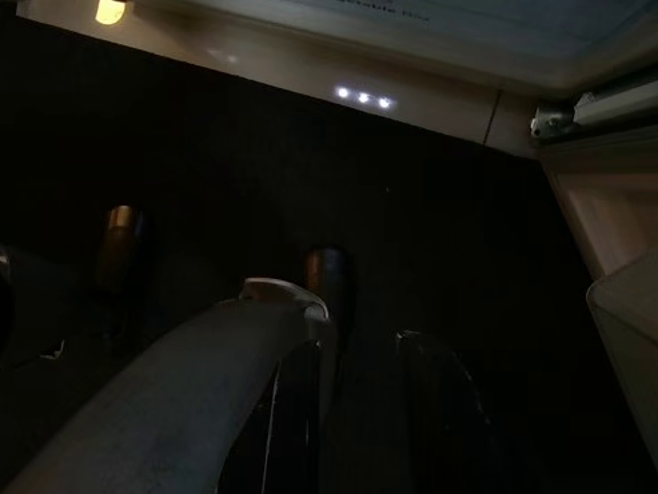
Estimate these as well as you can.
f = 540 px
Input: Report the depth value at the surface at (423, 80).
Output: 63.3 cm
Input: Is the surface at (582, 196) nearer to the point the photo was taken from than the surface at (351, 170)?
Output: yes
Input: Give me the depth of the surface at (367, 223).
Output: 66.0 cm
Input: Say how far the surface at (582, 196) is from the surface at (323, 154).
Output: 29.1 cm
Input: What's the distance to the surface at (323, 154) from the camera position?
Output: 65.5 cm
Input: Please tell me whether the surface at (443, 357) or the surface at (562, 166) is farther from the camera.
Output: the surface at (562, 166)
